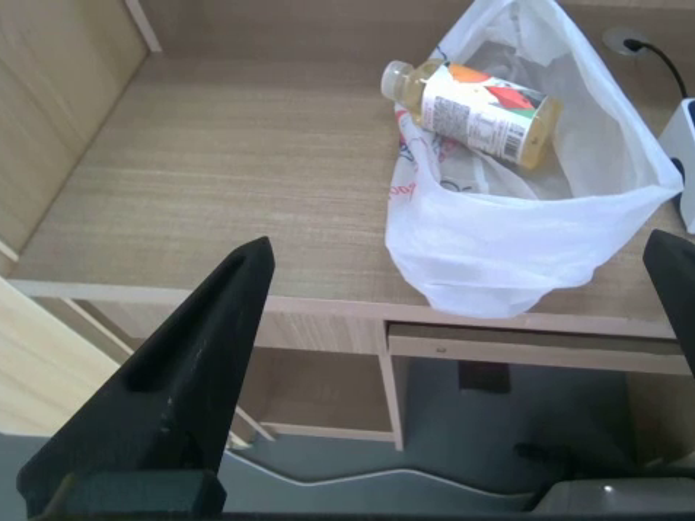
would the shopping bag @ (531,219) travel farther from the camera or closer to it on its way to the bottle?
farther
To get to the shopping bag @ (531,219), what vertical direction in the photo does the bottle need to move in?
down
which way should the shopping bag @ (531,219) move sideways to be horizontally centered in the image? one word please.
left
Is the bottle less broad than 10 cm?
yes
Would the bottle need to be nudged right or left to be horizontally centred in the image?
left
